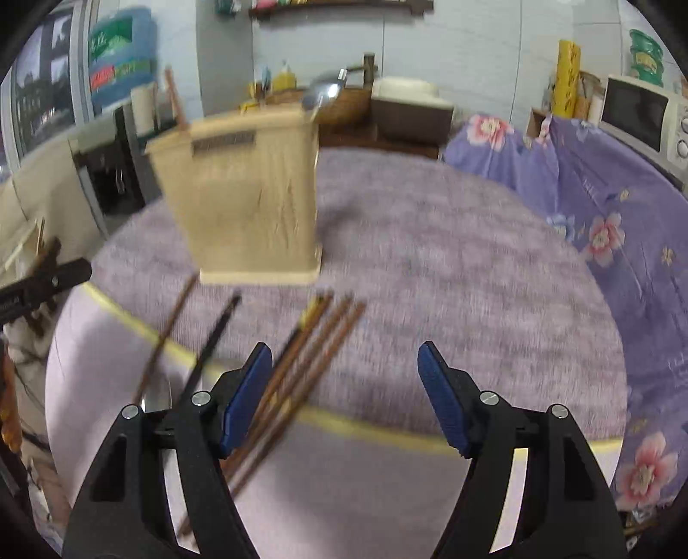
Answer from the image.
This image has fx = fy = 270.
(1) I need the actual distance from the surface at (462, 196) to the surface at (447, 175), not the on-screen one. [centimeters]
Solution: 9.5
(2) How long would a straight line from the surface at (435, 341) to the surface at (364, 144) be in centimeters?
Solution: 63.2
(3) If you measured from the camera, would the surface at (275, 210) or the surface at (462, 196) be closer?
Solution: surface at (275, 210)
(4) Please report the distance between the lens and the surface at (552, 363). [centimeters]
Solution: 17.5
